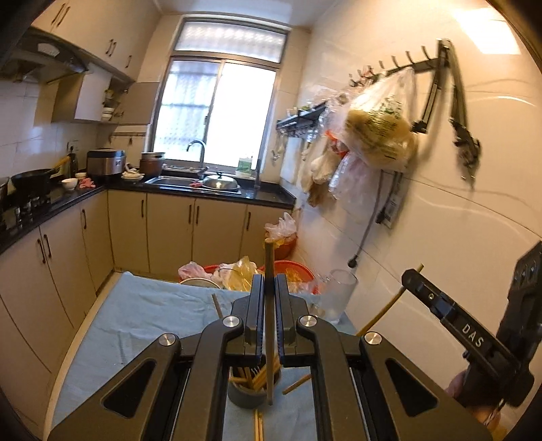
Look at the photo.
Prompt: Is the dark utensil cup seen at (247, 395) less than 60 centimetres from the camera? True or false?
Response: true

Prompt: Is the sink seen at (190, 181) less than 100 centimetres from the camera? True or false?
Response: false

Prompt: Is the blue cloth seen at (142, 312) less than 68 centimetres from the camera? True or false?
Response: true

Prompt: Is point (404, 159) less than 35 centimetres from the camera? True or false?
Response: false

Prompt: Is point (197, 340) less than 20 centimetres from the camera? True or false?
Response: true

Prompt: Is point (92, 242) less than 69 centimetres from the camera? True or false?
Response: false

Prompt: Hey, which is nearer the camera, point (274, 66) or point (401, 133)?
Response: point (401, 133)

